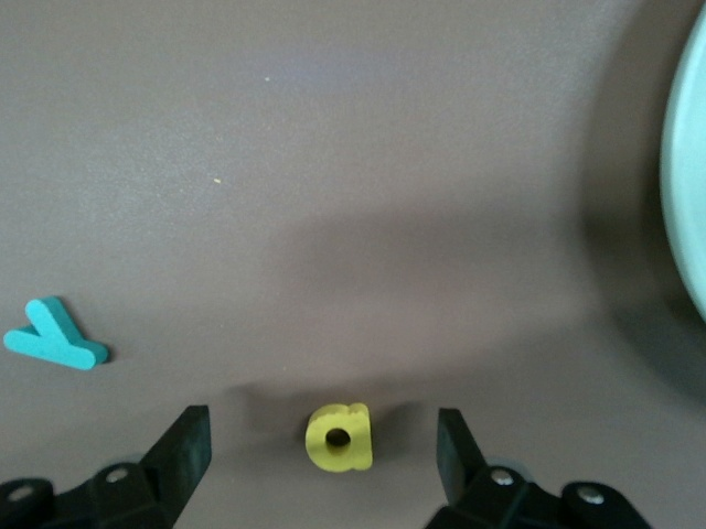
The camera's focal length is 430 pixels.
1. How far up or down in the gripper frame must the TCP shift to be aligned with the blue plate near column 685, row 126? Roughly is fine.
Moving 4 inches up aligns it.
2. Should you shift left or right to be lined up with the blue plate near column 685, row 126?
Right for the blue plate near column 685, row 126.
3. What distance separates the blue plate near column 685, row 126 from the camera? Roughly is fine.
Somewhere near 5 inches.
